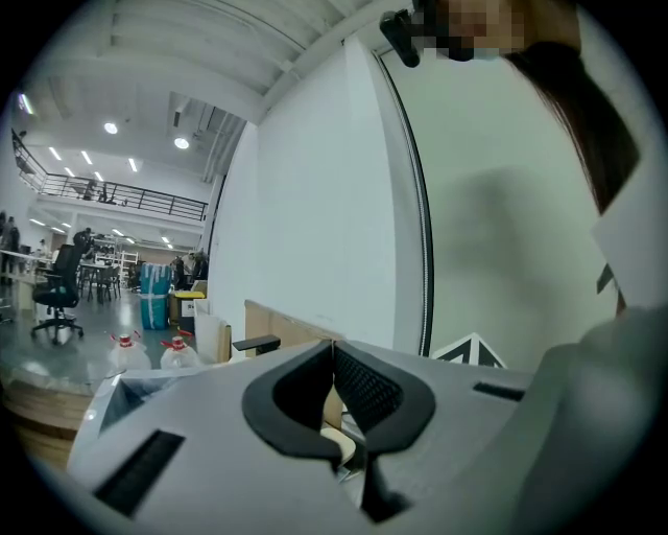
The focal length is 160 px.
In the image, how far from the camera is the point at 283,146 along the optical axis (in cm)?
72.1

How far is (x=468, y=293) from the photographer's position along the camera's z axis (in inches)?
12.74

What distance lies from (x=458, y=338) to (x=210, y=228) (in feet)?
21.415

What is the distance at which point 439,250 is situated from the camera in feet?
1.254

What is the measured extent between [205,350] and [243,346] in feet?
4.245

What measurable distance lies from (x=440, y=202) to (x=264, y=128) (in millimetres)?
1603

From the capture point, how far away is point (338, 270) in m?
0.362

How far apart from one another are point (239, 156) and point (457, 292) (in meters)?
2.539

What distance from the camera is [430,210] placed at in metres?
0.405

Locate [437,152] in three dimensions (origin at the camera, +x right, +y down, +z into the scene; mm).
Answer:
(344, -365, 390)

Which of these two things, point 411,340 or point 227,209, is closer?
point 411,340

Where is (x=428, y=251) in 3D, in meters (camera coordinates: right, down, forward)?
(0.269, -0.036, 0.399)

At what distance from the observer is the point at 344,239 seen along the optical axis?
32.6cm

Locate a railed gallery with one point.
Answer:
(126, 193)

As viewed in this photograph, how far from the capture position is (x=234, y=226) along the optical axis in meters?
1.123

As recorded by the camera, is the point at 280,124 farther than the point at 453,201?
Yes

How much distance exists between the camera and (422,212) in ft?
1.366

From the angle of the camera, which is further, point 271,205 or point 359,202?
point 271,205
